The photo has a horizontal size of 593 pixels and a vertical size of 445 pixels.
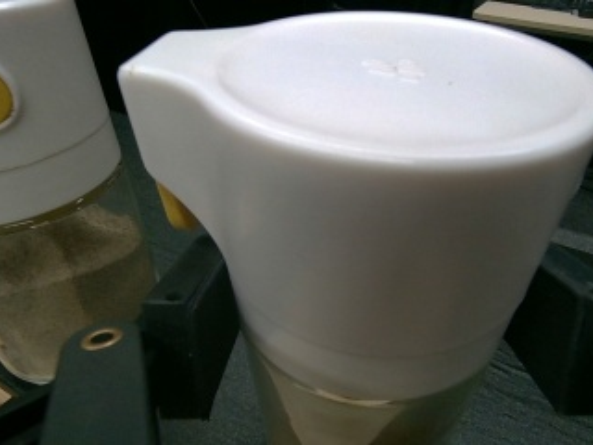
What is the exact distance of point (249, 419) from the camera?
0.32 m

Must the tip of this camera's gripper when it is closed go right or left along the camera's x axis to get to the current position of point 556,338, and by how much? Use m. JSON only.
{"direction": "right", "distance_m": 0.032}

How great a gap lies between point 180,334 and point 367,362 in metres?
0.03

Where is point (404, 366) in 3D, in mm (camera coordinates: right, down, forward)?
(20, 26, 72)

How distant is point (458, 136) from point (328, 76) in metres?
0.03

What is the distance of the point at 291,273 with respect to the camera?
0.213 ft

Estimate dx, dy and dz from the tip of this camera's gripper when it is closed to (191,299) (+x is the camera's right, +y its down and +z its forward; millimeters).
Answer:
(-37, 7, -38)

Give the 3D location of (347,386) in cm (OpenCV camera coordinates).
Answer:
(1.0, 3.1, 7.6)

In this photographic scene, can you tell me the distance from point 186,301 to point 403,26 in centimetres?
7.0

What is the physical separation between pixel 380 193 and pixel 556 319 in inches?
1.98

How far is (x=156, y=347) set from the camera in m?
0.07

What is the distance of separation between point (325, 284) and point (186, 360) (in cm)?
3.0

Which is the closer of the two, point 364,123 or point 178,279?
point 364,123

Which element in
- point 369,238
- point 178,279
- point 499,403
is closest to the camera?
point 369,238

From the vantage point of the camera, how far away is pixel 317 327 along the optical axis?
0.07 metres

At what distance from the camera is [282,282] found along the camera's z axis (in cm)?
6.7

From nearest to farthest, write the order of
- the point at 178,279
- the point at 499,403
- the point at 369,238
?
the point at 369,238, the point at 178,279, the point at 499,403

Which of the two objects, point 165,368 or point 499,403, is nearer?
point 165,368

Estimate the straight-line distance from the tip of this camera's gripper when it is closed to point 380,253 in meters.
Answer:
0.06

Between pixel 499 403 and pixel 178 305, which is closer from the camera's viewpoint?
pixel 178 305

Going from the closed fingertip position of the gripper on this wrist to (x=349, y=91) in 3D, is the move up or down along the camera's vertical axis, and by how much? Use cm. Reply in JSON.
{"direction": "up", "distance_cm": 2.7}

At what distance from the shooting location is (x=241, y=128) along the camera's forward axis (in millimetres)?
56

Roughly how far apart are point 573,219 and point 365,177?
1.70 metres

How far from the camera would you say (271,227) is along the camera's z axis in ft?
0.20

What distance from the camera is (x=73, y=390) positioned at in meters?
0.06

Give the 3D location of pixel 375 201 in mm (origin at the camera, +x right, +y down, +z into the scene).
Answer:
(10, -3, 52)

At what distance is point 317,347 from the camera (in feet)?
0.24
